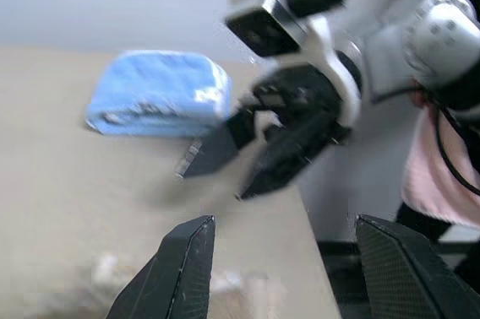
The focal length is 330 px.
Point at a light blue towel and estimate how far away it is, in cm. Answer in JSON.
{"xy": [153, 93], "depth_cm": 36.2}
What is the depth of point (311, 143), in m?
0.218
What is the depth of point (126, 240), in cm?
25.0
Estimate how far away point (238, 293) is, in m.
0.229
